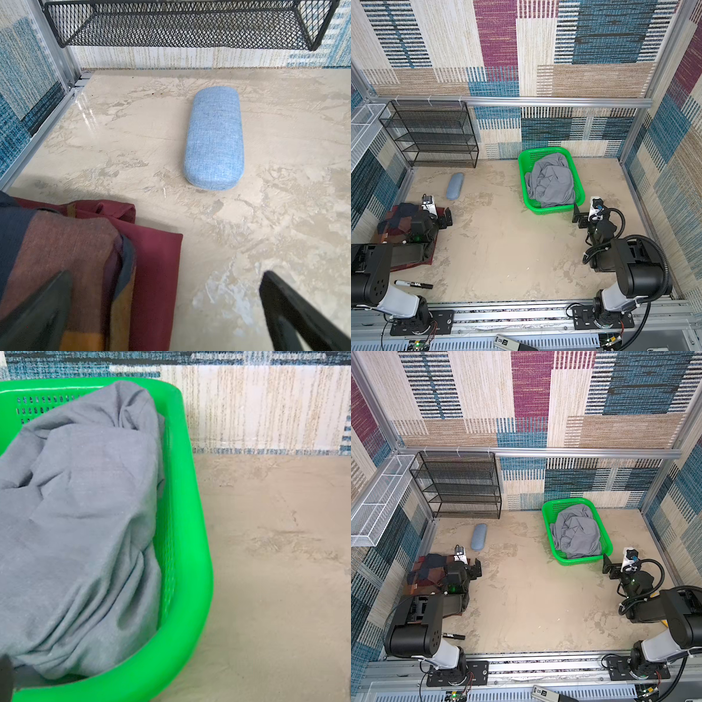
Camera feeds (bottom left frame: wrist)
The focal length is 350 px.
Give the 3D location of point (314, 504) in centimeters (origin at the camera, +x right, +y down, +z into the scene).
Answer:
(15.0, -2.3, 36.8)

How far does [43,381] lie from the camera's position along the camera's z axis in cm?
40.6

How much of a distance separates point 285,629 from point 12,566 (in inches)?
7.76

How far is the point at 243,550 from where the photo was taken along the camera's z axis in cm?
31.8

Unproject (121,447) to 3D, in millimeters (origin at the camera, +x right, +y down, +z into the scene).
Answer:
(-44, -61, 279)

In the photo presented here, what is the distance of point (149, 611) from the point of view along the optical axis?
22.3 centimetres

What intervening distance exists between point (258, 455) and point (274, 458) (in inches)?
0.88

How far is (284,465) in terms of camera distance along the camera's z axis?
0.436 meters

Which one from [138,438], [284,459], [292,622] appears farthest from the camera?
[284,459]

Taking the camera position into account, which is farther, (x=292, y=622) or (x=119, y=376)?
(x=119, y=376)

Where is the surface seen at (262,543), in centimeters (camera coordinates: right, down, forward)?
(8.2, 1.3, 32.5)

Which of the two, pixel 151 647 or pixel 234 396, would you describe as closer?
pixel 151 647

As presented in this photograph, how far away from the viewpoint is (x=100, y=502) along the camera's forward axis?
0.254m

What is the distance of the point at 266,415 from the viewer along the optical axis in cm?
46.6

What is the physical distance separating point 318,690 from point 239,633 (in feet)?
0.190

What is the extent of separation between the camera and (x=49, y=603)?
21.9 cm

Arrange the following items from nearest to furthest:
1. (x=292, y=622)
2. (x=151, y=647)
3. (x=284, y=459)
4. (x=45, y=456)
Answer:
(x=151, y=647) < (x=292, y=622) < (x=45, y=456) < (x=284, y=459)

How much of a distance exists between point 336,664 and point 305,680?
25 millimetres

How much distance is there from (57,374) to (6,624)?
355mm

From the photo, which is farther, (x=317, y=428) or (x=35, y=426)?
(x=317, y=428)

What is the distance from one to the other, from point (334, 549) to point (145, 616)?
0.192 m

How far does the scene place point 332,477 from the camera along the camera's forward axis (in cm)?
41.3

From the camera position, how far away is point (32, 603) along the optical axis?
22.1cm
